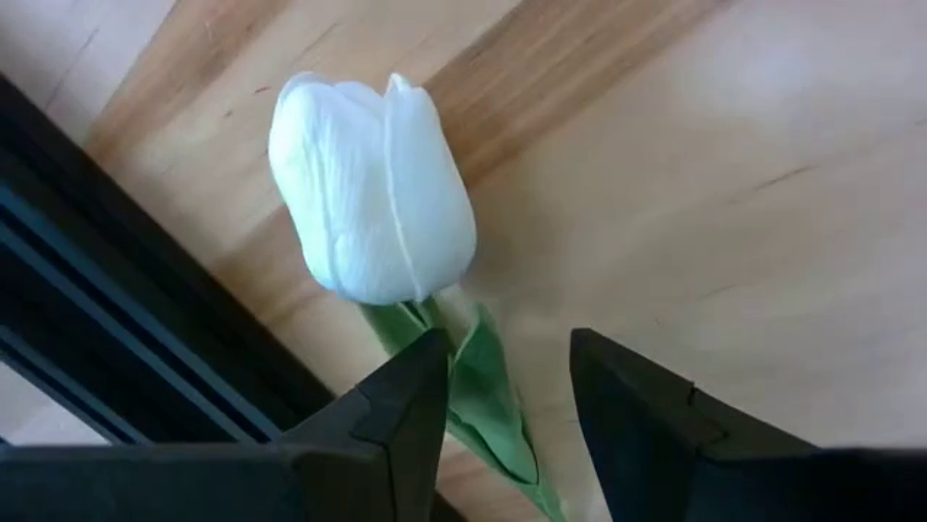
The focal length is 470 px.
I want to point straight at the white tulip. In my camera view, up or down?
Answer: Up.
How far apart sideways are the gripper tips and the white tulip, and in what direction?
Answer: Left 2.8 centimeters.
